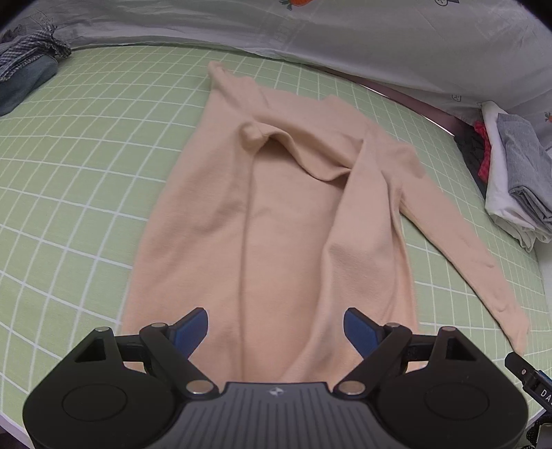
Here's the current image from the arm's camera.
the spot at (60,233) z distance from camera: 18.2 cm.
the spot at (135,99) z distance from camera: 28.2 cm.
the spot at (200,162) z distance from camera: 22.2 cm.
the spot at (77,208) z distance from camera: 19.7 cm.
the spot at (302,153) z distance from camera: 27.4 cm.
